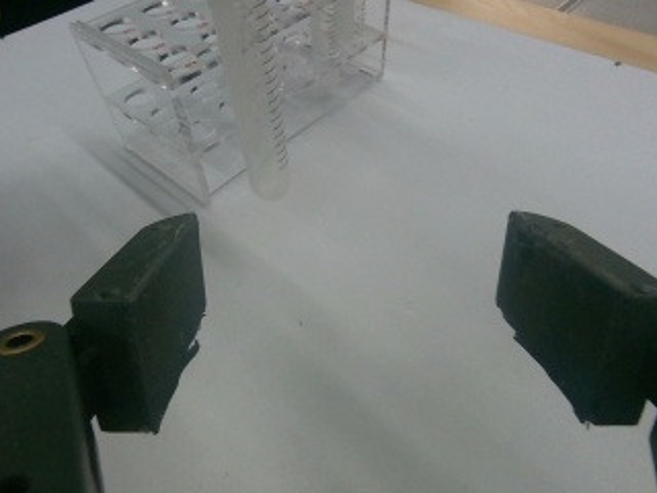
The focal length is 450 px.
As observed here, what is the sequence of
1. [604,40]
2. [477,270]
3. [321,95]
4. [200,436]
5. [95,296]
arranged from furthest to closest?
[604,40] > [321,95] > [477,270] > [200,436] > [95,296]

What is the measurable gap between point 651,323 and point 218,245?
17.8 centimetres

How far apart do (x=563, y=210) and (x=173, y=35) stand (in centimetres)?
20.5

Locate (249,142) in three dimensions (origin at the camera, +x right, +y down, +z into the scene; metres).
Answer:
(-0.037, -0.049, 0.209)

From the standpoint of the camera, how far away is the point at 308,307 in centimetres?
19.2

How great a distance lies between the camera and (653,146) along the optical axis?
0.249 metres

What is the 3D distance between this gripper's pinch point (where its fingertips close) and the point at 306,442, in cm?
7.7

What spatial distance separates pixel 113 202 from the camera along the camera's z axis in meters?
0.236

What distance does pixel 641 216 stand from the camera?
0.218 m

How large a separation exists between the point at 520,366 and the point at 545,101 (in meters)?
0.183

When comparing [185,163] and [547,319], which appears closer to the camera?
[547,319]

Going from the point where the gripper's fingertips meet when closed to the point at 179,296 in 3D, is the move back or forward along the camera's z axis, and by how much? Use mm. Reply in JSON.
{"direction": "back", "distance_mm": 26}

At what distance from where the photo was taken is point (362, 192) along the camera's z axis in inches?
9.23

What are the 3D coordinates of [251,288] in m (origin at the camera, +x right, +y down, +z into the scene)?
(-0.034, 0.019, 0.198)

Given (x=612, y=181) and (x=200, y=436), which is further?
(x=612, y=181)

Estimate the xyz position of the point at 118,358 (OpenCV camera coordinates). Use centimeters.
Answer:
(-3.3, 1.8, 7.0)

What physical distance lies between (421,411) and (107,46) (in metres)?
0.207

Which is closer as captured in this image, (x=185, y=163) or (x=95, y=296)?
(x=95, y=296)

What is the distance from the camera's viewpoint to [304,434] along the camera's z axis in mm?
159

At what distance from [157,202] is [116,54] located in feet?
0.240

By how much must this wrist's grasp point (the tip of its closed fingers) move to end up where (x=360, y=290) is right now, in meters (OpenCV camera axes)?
(0.007, 0.011, 0.084)

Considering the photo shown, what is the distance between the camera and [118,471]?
153 mm

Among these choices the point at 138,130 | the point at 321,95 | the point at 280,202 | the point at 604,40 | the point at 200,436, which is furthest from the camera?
the point at 604,40

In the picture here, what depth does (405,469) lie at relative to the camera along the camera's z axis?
0.496ft

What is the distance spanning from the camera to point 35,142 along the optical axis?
0.270 m

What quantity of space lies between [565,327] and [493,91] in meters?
0.243

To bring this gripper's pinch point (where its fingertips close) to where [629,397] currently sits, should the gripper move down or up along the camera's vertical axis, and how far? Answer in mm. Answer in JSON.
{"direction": "down", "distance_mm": 17}
